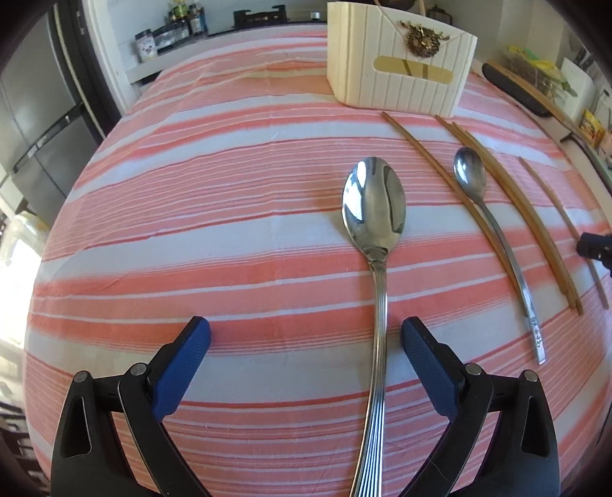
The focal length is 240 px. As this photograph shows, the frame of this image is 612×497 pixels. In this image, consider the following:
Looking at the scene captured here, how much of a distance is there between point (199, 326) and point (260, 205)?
8.6 centimetres

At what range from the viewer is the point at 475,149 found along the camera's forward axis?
18.2 cm

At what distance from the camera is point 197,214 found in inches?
5.92

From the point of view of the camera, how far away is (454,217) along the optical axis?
14.4 cm

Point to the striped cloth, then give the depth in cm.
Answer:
[191, 214], 15.0 cm

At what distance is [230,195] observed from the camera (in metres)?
0.157

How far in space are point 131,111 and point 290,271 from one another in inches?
18.20

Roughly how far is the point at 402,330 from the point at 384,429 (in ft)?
0.166

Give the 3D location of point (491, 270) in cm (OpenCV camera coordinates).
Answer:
(12.6, 1.1, 12.2)

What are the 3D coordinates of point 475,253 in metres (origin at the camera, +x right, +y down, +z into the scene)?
(0.115, 0.000, 0.128)

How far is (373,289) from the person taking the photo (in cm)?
12.1

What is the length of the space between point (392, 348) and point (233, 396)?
8.1cm

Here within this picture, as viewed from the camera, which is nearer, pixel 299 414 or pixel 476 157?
pixel 299 414

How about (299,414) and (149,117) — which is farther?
(149,117)

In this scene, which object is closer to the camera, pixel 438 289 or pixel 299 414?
pixel 299 414

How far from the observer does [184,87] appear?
301 millimetres

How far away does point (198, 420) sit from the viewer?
0.286ft

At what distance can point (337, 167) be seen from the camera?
168 millimetres
